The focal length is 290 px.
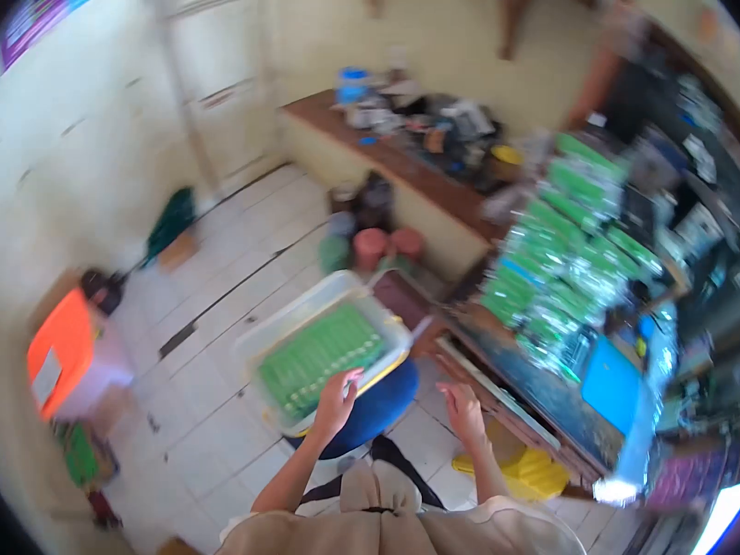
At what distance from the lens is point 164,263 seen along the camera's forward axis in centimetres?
127.8

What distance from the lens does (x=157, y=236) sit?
1.24 metres

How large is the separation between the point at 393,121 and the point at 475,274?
0.55 meters

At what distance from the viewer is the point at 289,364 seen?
0.70 metres

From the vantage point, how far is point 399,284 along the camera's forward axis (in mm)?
1009

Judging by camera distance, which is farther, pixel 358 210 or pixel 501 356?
pixel 358 210

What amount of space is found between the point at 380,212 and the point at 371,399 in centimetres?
97.2

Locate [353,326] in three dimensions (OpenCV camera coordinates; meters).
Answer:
(-0.044, 0.128, 0.740)

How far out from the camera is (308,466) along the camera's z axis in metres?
0.39

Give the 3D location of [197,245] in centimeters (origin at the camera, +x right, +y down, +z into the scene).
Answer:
(-100.0, -17.8, 141.7)

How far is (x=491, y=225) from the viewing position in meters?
0.72

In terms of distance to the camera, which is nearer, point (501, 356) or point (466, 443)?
point (466, 443)

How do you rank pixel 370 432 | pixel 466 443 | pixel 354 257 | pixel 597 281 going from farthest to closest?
1. pixel 354 257
2. pixel 370 432
3. pixel 466 443
4. pixel 597 281

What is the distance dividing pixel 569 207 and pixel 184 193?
171.3cm

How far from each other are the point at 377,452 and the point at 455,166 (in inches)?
40.92

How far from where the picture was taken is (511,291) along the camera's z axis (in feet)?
1.69

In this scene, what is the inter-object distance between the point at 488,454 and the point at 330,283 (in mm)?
518

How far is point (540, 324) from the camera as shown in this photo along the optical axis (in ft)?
1.67

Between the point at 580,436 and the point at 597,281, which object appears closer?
the point at 597,281

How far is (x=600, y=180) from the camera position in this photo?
261mm

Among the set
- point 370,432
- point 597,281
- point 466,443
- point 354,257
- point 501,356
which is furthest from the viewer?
point 354,257

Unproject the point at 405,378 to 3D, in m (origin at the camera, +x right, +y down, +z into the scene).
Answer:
(0.098, 0.282, 0.755)

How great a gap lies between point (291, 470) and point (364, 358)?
37.6 cm
